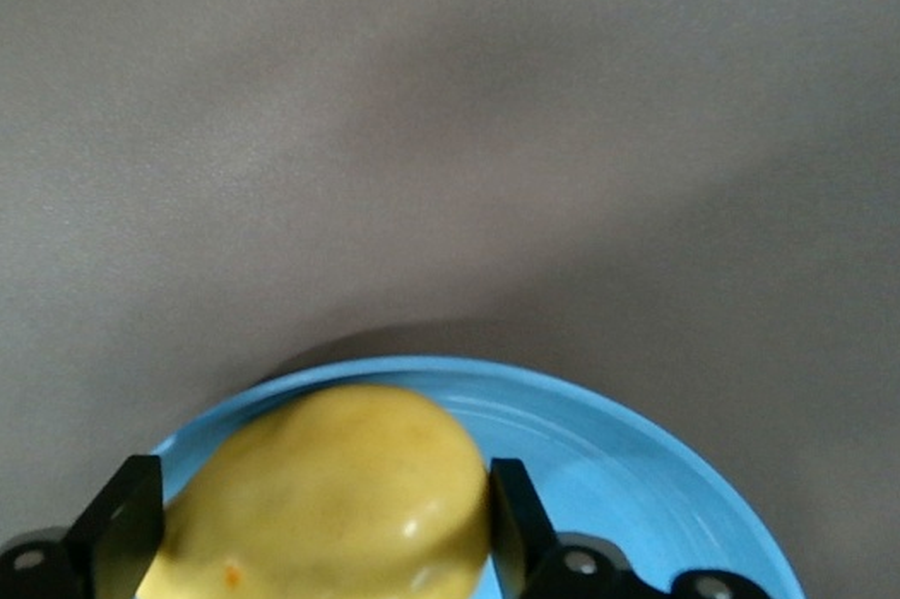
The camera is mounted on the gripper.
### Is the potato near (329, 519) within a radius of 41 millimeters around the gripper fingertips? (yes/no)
Yes

